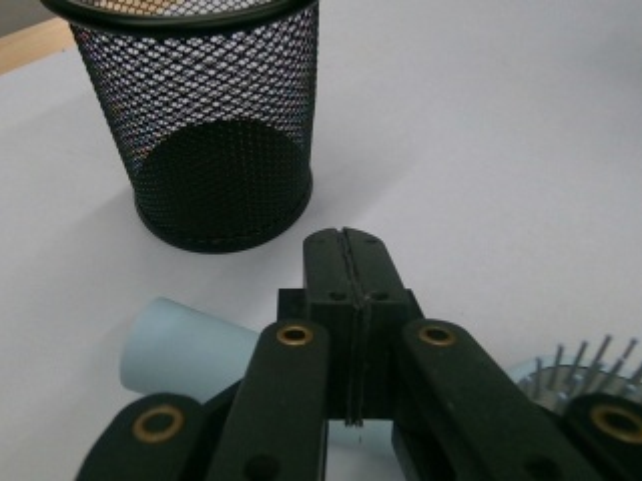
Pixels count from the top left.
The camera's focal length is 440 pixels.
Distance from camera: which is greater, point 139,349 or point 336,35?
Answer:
Point 336,35.
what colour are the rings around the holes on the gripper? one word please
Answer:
gold
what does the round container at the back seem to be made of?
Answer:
it seems to be made of metal mesh.
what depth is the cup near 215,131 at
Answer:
13.7 cm.
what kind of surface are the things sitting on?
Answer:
they're on a plain, pale flat surface that looks like a tabletop.
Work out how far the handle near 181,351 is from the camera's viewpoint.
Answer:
13.3 cm.
